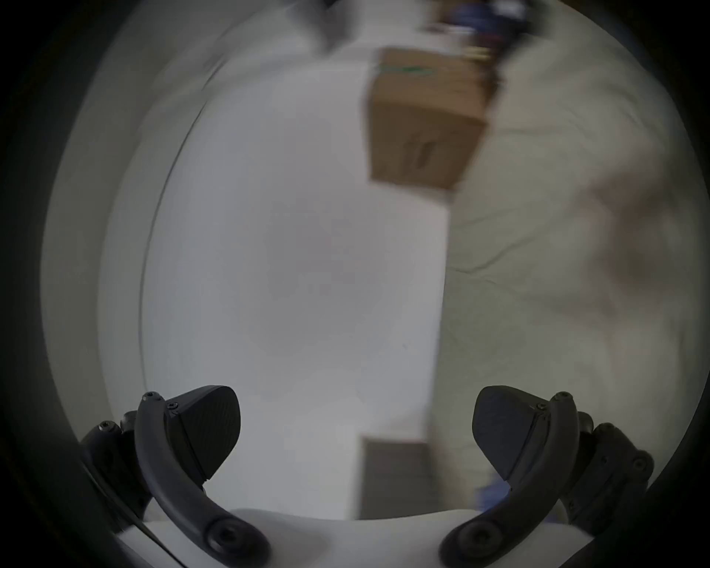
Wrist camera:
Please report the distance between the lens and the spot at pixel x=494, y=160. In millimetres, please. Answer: 482
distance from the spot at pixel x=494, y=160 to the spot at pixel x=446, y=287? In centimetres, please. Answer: 70.6
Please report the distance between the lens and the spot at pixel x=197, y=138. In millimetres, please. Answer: 1410
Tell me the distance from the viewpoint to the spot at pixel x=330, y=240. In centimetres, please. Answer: 117.9
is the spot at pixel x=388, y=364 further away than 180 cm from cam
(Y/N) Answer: N
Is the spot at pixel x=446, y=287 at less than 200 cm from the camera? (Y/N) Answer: Y
